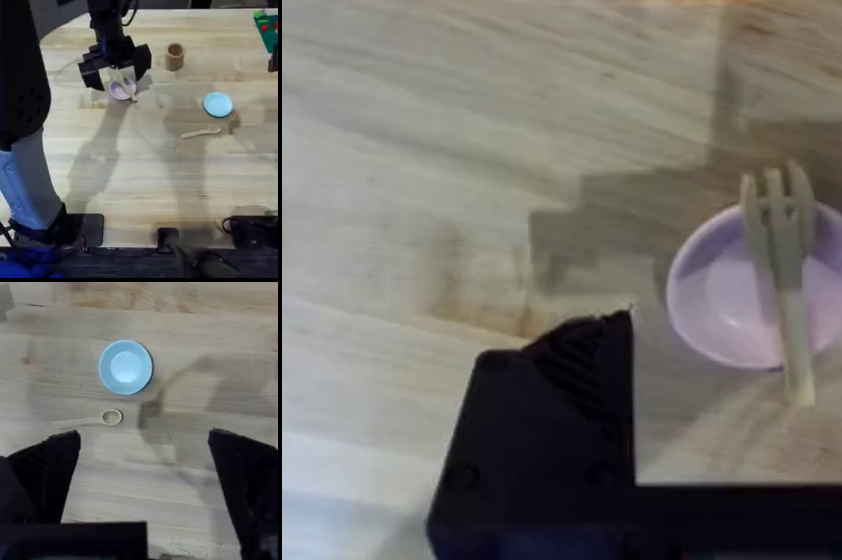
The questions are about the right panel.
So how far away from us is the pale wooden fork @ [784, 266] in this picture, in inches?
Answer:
~7.9 in
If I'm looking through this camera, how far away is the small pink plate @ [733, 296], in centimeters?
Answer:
~22.5 cm
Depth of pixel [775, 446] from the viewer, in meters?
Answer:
~0.277 m
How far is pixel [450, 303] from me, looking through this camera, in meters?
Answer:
~0.244 m
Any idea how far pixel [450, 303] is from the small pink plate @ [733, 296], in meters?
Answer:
~0.117 m
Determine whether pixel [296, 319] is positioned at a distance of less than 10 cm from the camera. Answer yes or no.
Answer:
no
